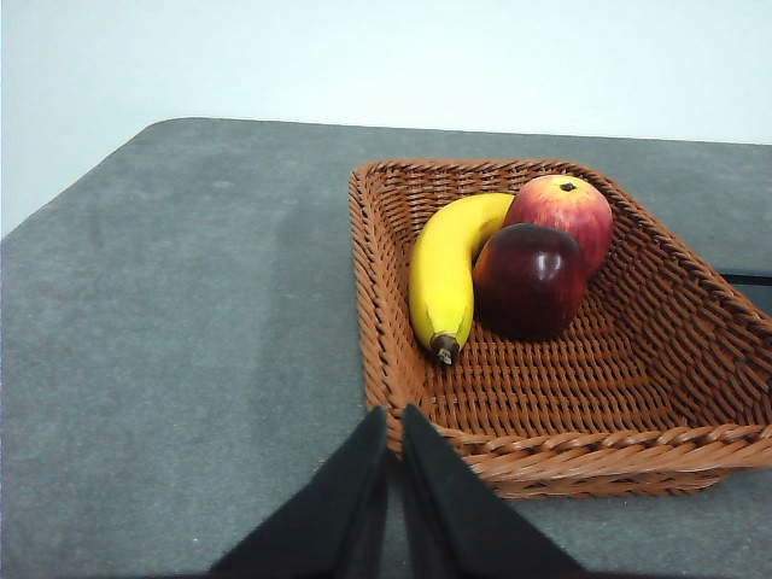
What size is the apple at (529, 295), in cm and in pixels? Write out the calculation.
Actual span ≈ 6.5 cm
Endpoints: (529, 223), (529, 339)
Span in pixels = 339 - 223 = 116 px
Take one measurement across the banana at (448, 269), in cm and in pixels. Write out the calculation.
Actual span ≈ 3.7 cm
Endpoints: (411, 257), (471, 277)
Span in pixels = √((471 - 411)² + (277 - 257)²) = 63 px
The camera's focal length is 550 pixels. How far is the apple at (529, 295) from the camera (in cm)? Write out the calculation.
Distance = focal length × actual span / span in pixels = 550 × 6.5 / 116 = 30.8 cm
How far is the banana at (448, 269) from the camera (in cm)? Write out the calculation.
Distance = focal length × actual span / span in pixels = 550 × 3.7 / 63 = 32.3 cm
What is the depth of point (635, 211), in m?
0.357
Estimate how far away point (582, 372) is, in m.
0.301
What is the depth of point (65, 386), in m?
0.283
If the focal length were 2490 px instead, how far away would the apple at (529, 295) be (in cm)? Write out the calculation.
Distance = focal length × actual span / span in pixels = 2490 × 6.5 / 116 = 139.5 cm
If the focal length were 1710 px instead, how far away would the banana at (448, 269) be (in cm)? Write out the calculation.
Distance = focal length × actual span / span in pixels = 1710 × 3.7 / 63 = 100.4 cm
